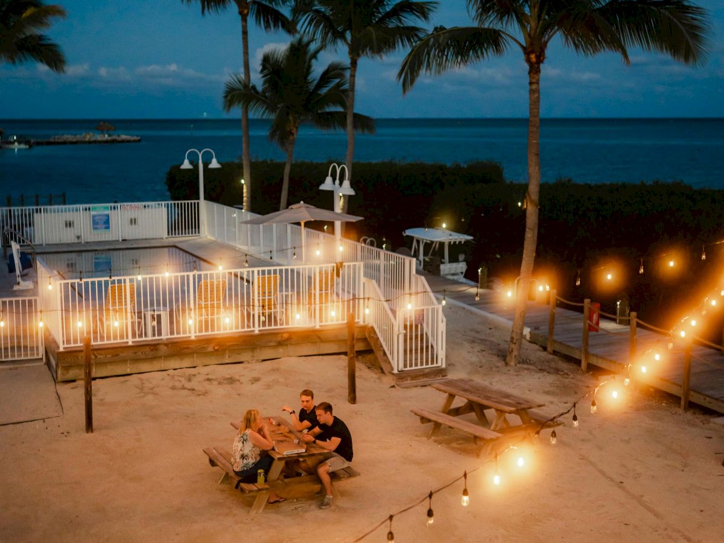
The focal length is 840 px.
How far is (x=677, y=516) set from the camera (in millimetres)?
8859

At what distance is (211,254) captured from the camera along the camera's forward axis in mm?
22719

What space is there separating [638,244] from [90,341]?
1525cm

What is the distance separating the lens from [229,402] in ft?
40.3

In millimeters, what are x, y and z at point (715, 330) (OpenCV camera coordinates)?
(8347, 1388, 19859)

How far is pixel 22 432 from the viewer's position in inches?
428

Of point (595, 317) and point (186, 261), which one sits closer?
point (595, 317)

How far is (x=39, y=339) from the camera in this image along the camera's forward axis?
1414cm

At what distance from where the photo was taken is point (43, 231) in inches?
952

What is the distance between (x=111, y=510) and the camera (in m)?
8.71

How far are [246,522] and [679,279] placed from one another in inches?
622

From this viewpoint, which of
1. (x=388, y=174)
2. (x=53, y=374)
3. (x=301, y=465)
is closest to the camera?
(x=301, y=465)

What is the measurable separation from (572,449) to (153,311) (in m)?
6.82

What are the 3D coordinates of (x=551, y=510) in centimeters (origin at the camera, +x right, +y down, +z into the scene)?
(200, 253, 889)

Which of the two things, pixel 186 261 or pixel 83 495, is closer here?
pixel 83 495

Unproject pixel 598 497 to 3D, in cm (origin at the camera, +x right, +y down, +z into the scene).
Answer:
(261, 249, 927)

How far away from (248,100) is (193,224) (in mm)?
4945

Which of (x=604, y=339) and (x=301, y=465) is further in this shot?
(x=604, y=339)

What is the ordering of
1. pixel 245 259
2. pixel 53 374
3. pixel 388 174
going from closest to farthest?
pixel 53 374 → pixel 245 259 → pixel 388 174

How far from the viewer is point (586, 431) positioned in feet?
37.4

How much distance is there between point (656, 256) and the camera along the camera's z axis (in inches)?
832

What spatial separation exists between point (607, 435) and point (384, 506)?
387 centimetres

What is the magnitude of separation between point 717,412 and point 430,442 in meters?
4.45
